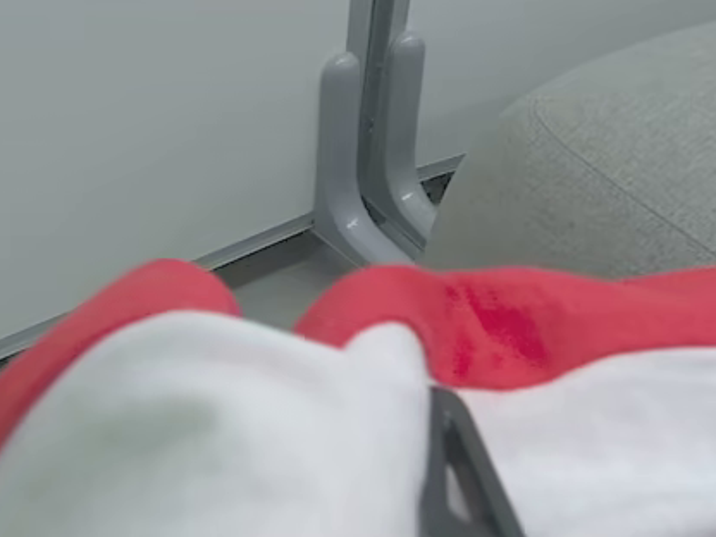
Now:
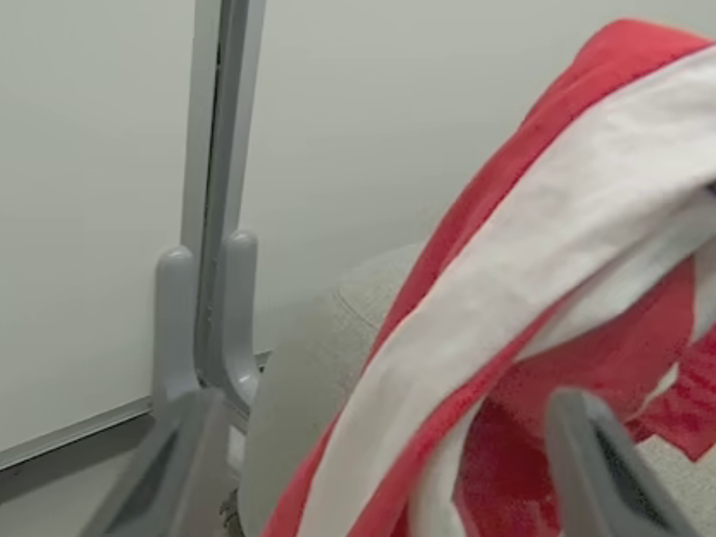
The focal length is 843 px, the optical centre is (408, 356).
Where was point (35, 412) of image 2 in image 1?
[203, 230]
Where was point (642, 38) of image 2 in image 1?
moved
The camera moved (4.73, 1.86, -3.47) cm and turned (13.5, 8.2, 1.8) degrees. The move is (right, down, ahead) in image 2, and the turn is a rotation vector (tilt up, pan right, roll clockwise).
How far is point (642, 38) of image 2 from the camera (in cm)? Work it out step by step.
Match in image 1: it moved, so can't triangulate
Depth ≈ 16.4 cm
